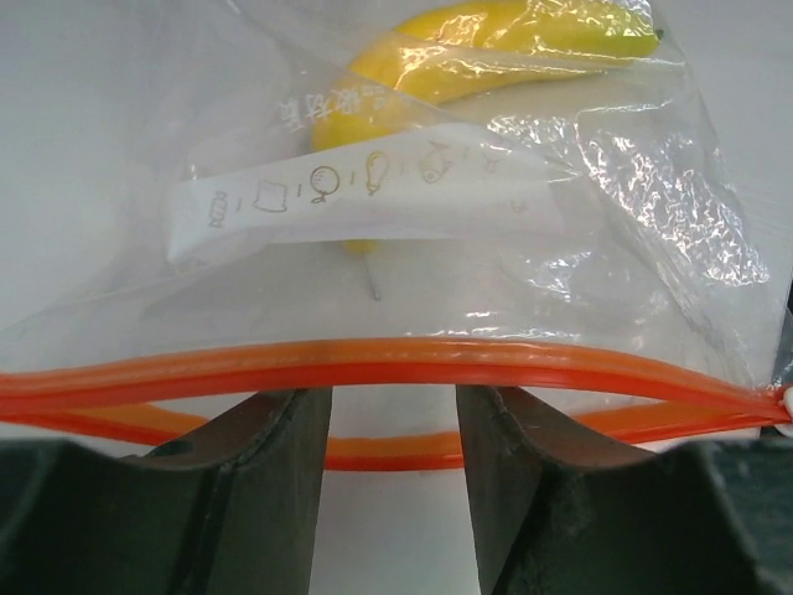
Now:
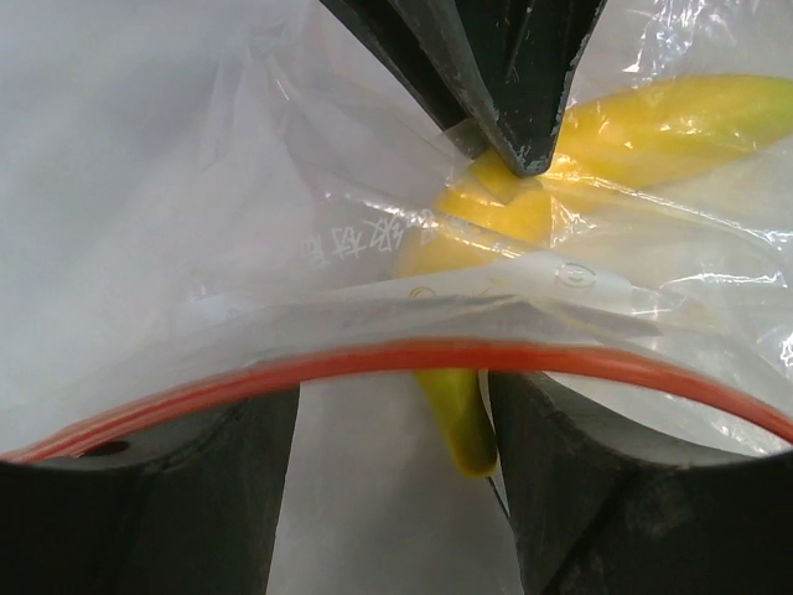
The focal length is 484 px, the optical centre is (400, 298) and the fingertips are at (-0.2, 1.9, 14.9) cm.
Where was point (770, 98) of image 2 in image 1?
[631, 26]
